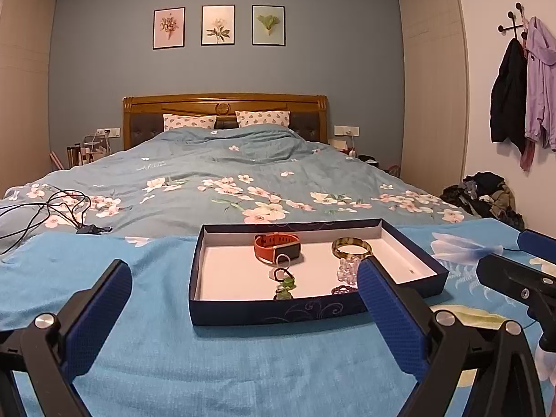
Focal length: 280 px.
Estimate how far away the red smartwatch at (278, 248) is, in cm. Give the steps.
Actual size ≈ 6.3 cm
Edges: (254, 248), (300, 248)
Size in pixels = 300 - 254 = 46 px
Depth = focal length · actual size / size in pixels = 280 · 6.3 / 46 = 38.3 cm
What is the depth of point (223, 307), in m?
0.242
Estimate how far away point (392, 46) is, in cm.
228.6
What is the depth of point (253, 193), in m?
0.922
